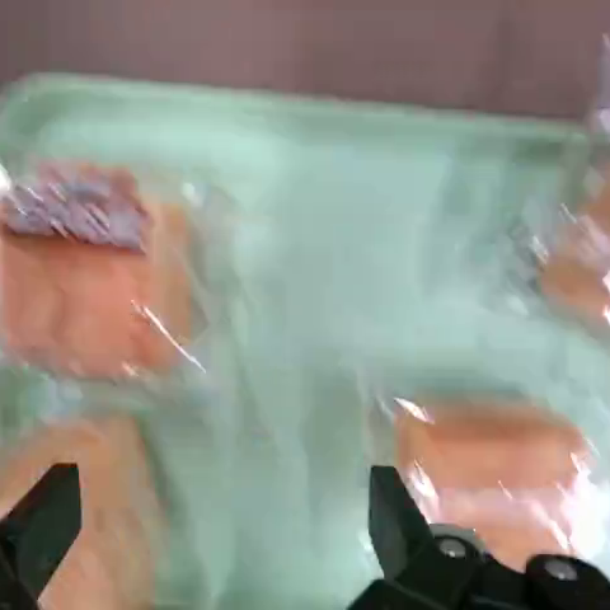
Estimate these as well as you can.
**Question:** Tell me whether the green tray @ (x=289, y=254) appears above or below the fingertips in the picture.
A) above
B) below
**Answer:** A

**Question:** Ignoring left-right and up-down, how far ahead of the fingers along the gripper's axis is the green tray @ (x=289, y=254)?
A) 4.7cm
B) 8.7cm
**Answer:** B

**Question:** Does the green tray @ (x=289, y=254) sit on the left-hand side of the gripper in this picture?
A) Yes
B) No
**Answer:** B

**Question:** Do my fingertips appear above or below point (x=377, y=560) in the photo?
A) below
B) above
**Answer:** B

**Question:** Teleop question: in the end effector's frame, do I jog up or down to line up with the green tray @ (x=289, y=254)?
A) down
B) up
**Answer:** B

